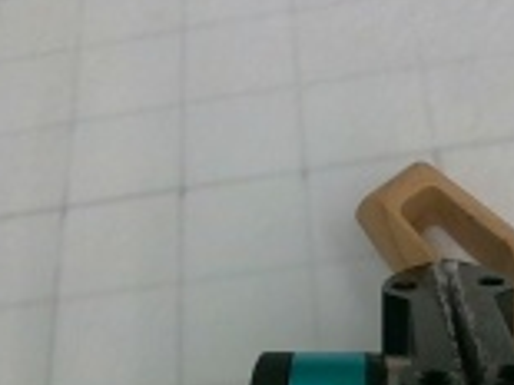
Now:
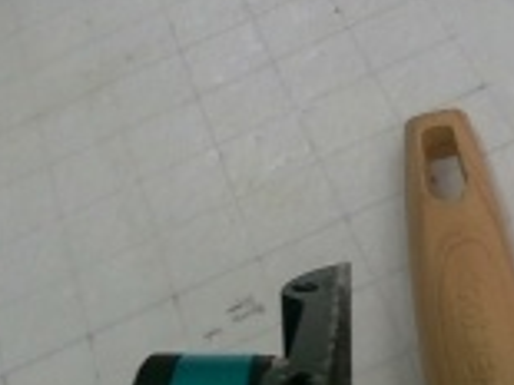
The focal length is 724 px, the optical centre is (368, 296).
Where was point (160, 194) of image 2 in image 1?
out of view
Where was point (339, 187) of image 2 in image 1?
out of view
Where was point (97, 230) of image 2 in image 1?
out of view
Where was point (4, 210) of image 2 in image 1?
out of view
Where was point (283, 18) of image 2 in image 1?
out of view
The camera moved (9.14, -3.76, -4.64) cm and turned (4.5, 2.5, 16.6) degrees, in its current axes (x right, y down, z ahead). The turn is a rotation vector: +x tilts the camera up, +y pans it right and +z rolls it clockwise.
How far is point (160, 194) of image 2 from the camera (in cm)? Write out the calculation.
In image 1: out of view, so can't triangulate
Depth ≈ 19.4 cm
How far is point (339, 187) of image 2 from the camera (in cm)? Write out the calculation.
In image 1: out of view, so can't triangulate
Depth ≈ 18.3 cm
